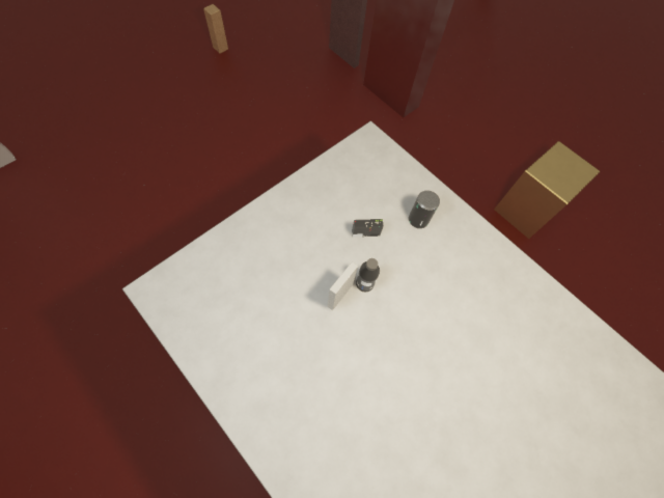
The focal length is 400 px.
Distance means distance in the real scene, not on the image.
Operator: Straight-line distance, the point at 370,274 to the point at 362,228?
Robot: Approximately 182 millimetres.
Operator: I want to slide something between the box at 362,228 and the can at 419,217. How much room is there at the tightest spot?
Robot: Approximately 98 millimetres.
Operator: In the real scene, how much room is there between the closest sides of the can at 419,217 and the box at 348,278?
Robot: Approximately 275 millimetres.
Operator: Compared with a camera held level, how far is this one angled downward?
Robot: Approximately 64°.
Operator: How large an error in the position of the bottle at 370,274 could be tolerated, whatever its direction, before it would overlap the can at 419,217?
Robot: Approximately 218 millimetres.
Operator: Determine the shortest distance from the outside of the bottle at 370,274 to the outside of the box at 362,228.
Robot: Approximately 124 millimetres.
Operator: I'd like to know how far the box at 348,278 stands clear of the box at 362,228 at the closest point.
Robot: Approximately 146 millimetres.
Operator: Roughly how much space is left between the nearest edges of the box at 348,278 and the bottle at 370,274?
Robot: Approximately 11 millimetres.
